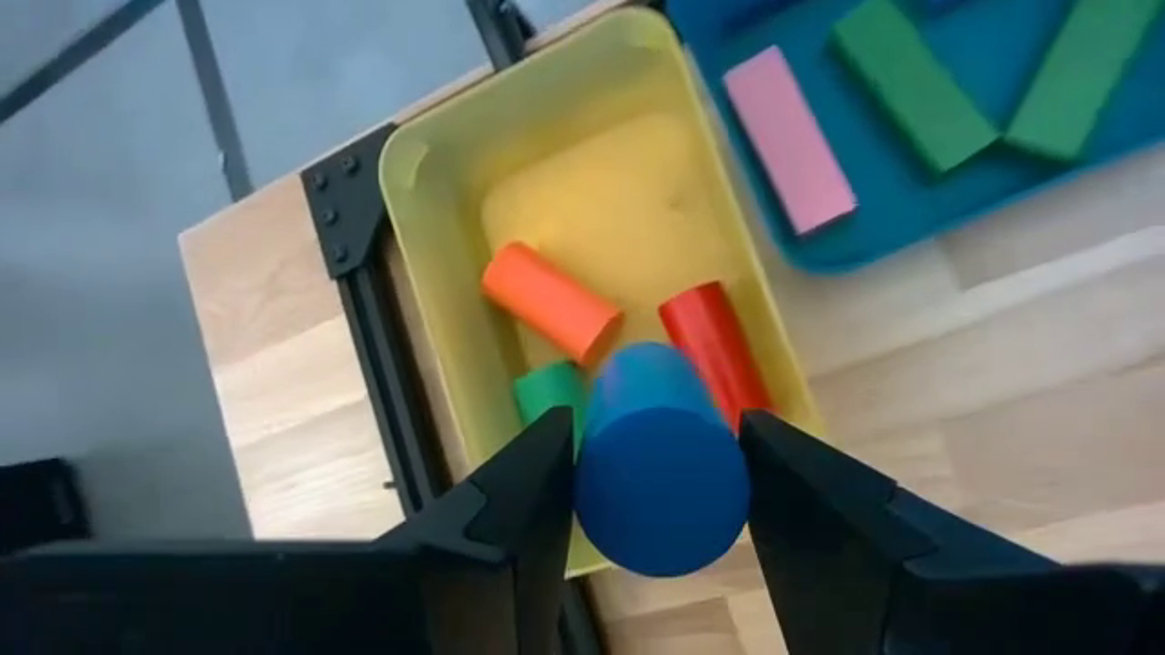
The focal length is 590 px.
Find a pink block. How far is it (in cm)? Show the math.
Pixel: (774, 111)
Endpoints: (748, 60), (829, 221)
Span in the image = √((829 − 748)² + (221 − 60)²) = 180 px
Real span ≈ 7.6 cm
Distance from the camera = focal length × real span / span in the image = 590 × 7.6 / 180 = 24.9 cm
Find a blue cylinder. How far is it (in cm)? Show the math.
Pixel: (661, 473)
Endpoints: (577, 459), (743, 459)
Span in the image = 743 − 577 = 166 px
Real span ≈ 2.4 cm
Distance from the camera = focal length × real span / span in the image = 590 × 2.4 / 166 = 8.5 cm
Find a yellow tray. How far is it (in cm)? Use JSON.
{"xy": [565, 161], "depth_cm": 28.2}
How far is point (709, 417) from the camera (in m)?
0.086
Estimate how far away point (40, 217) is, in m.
1.653
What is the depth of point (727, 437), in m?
0.085
